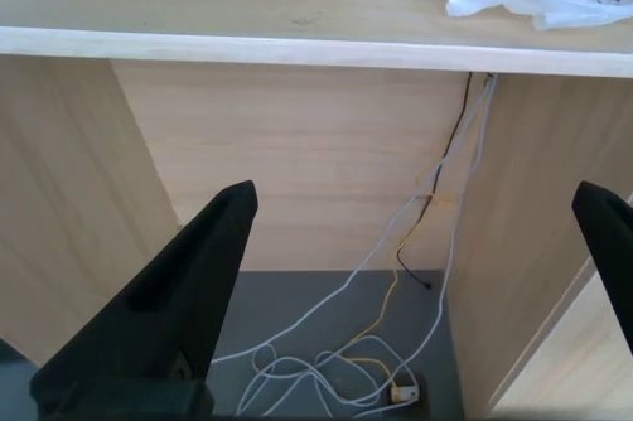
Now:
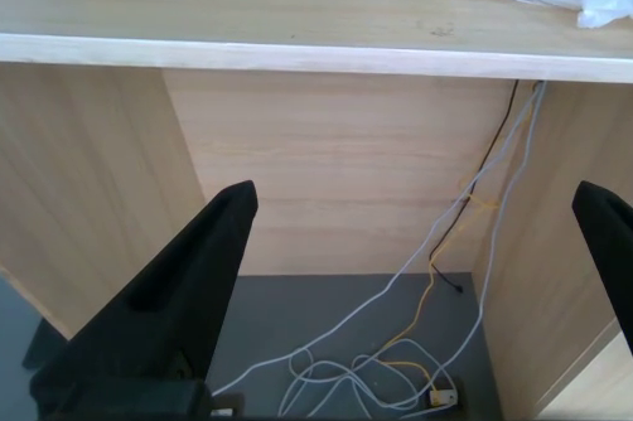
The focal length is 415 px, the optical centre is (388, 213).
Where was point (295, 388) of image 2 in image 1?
[256, 384]
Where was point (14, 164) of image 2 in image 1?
out of view
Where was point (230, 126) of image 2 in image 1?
[185, 121]
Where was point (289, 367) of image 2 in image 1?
[251, 362]
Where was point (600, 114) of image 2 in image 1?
[539, 108]
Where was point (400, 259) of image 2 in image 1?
[362, 255]
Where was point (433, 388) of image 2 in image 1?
[393, 385]
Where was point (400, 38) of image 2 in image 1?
[246, 27]
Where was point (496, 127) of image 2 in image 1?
[452, 123]
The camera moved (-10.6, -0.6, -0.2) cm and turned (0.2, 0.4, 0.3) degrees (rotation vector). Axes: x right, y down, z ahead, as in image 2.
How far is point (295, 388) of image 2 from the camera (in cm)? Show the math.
Same point in image 1: (256, 384)
Lens distortion: small
With the camera's turn undone = (256, 384) rotated by (-0.2, -0.4, -0.3) degrees = (254, 387)
Parallax in x = 254 - 295 = -41 px
Pixels from centre = 254 - 388 = -134 px
Depth = (focal length * move right - pixels from centre * move ahead) / parallax = (415 * (-10.6) - (-134) * (-0.2)) / (-41) = (-4399 - 26.8) / (-41) = -4425.8 / (-41) = 107.9 cm
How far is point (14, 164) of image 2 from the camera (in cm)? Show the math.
Same point in image 1: out of view, so can't triangulate
Estimated depth: about 47.2 cm
